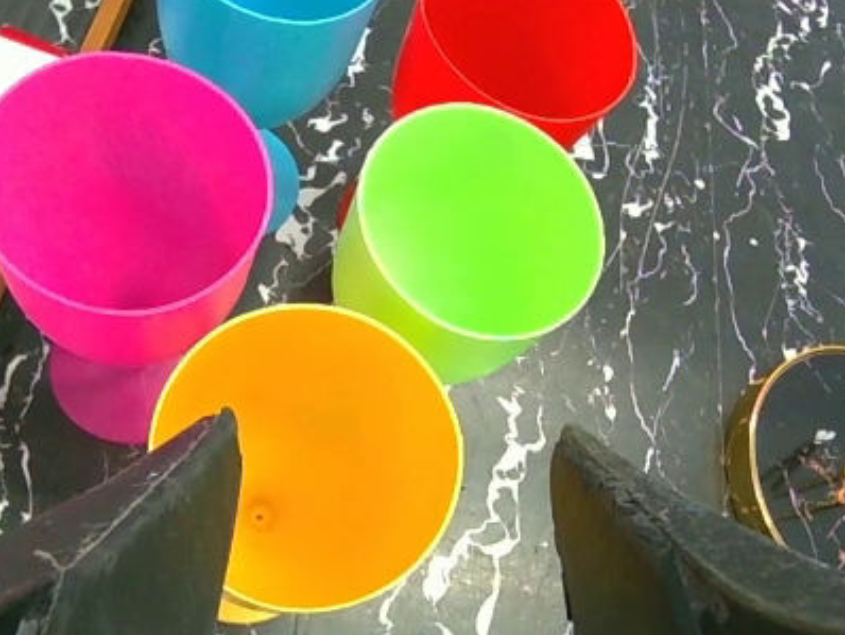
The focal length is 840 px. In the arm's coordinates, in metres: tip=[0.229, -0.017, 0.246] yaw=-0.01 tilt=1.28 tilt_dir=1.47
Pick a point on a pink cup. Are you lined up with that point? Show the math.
Pink cup: pixel (122, 192)
Spot straight below the gripper: (239, 584)
Error right in the picture: about -0.063 m
Error up in the picture: about 0.118 m
Picture right, in the arm's axes = (cos(yaw), sin(yaw)) = (cos(-0.01), sin(-0.01)) = (1.000, -0.010)
Picture up, in the arm's axes = (-sin(yaw), cos(yaw)) = (0.010, 1.000)
Move = error right * picture right + error up * picture up = -0.063 * (1.000, -0.010) + 0.118 * (0.010, 1.000) = (-0.062, 0.119) m
Goal = tip + move = (0.229, -0.017) + (-0.062, 0.119) = (0.167, 0.102) m
Distance to move = sqrt((-0.062)^2 + 0.119^2) = 0.134 m
Lined up (within 0.02 m)? 0.134 >= 0.02, so no
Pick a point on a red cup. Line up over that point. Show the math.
Red cup: pixel (523, 32)
Spot straight below the gripper: (239, 584)
Error right in the picture: about 0.085 m
Error up in the picture: about 0.209 m
Picture right, in the arm's axes = (cos(yaw), sin(yaw)) = (cos(-0.01), sin(-0.01)) = (1.000, -0.010)
Picture up, in the arm's axes = (-sin(yaw), cos(yaw)) = (0.010, 1.000)
Move = error right * picture right + error up * picture up = 0.085 * (1.000, -0.010) + 0.209 * (0.010, 1.000) = (0.087, 0.208) m
Goal = tip + move = (0.229, -0.017) + (0.087, 0.208) = (0.316, 0.191) m
Distance to move = sqrt(0.087^2 + 0.208^2) = 0.225 m
Lined up already (within 0.02 m)? 0.225 >= 0.02, so no
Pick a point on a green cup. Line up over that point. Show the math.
Green cup: pixel (470, 247)
Spot straight below the gripper: (239, 584)
Error right in the picture: about 0.065 m
Error up in the picture: about 0.114 m
Picture right, in the arm's axes = (cos(yaw), sin(yaw)) = (cos(-0.01), sin(-0.01)) = (1.000, -0.010)
Picture up, in the arm's axes = (-sin(yaw), cos(yaw)) = (0.010, 1.000)
Move = error right * picture right + error up * picture up = 0.065 * (1.000, -0.010) + 0.114 * (0.010, 1.000) = (0.066, 0.113) m
Goal = tip + move = (0.229, -0.017) + (0.066, 0.113) = (0.295, 0.096) m
Distance to move = sqrt(0.066^2 + 0.113^2) = 0.131 m
Lined up already (within 0.02 m)? 0.131 >= 0.02, so no
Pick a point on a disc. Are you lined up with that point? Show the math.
Disc: pixel (833, 404)
Spot straight below the gripper: (239, 584)
Error right in the picture: about 0.313 m
Error up in the picture: about 0.103 m
Picture right, in the arm's axes = (cos(yaw), sin(yaw)) = (cos(-0.01), sin(-0.01)) = (1.000, -0.010)
Picture up, in the arm's axes = (-sin(yaw), cos(yaw)) = (0.010, 1.000)
Move = error right * picture right + error up * picture up = 0.313 * (1.000, -0.010) + 0.103 * (0.010, 1.000) = (0.314, 0.100) m
Goal = tip + move = (0.229, -0.017) + (0.314, 0.100) = (0.543, 0.083) m
Distance to move = sqrt(0.314^2 + 0.100^2) = 0.330 m
Lined up (within 0.02 m)? 0.330 >= 0.02, so no
